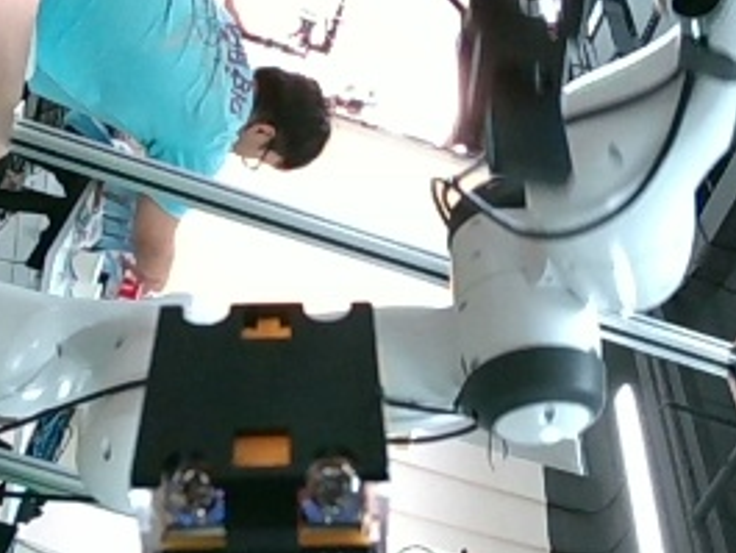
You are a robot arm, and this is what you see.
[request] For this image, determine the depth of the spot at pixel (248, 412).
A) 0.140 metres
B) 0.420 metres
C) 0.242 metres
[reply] A
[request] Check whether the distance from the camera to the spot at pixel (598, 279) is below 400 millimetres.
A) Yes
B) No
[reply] B
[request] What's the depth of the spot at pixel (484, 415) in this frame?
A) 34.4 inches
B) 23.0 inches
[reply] B
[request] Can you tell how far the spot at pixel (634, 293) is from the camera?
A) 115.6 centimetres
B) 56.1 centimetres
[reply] B
